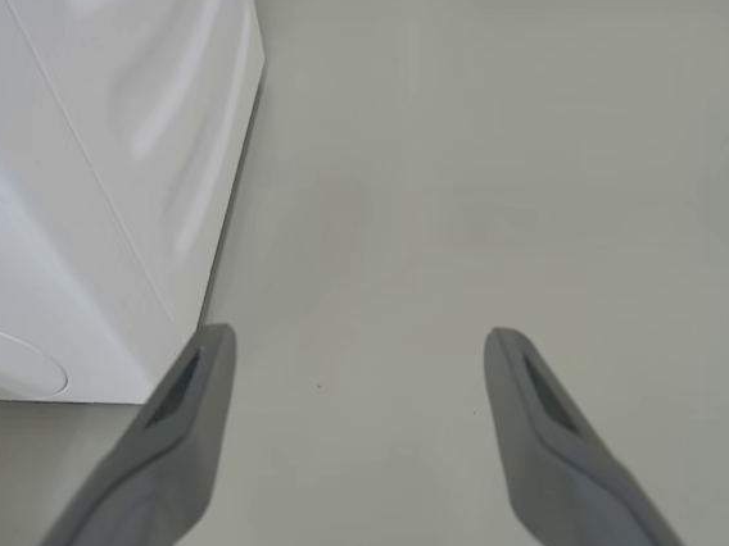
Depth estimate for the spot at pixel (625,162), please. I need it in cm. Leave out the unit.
51.6
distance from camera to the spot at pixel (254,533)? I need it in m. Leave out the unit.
0.371
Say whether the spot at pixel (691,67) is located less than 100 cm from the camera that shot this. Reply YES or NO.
YES
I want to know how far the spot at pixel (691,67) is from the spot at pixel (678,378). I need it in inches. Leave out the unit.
12.9
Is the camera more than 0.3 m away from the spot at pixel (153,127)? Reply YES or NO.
YES
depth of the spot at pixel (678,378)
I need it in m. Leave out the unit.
0.404
